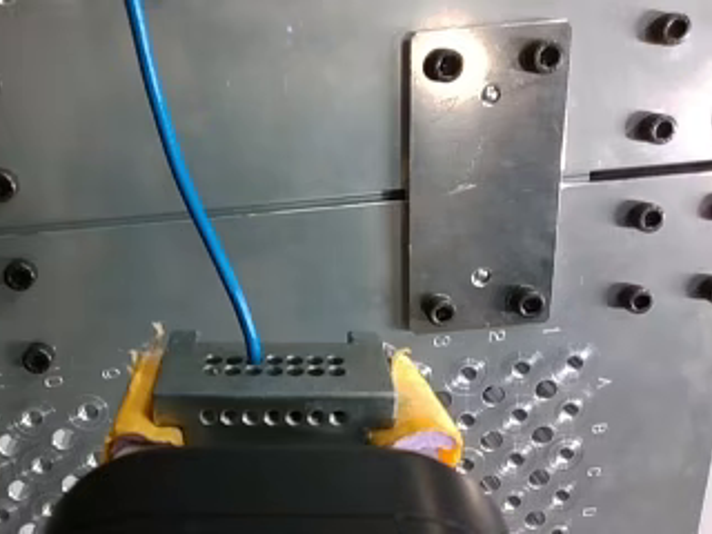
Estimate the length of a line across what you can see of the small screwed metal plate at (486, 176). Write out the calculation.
True size ~ 5.2 cm
Edge pixels: (403, 176), (561, 176)
Size in pixels = 561 - 403 = 158 px
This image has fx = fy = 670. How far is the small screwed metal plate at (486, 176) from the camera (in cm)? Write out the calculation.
Distance = focal length * true size / size in pixels = 670 * 5.2 / 158 = 22.1 cm
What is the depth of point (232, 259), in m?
0.23
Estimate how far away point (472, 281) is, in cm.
23.2
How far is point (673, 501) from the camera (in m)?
0.28
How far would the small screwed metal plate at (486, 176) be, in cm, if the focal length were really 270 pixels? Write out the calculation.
Distance = focal length * true size / size in pixels = 270 * 5.2 / 158 = 8.9 cm
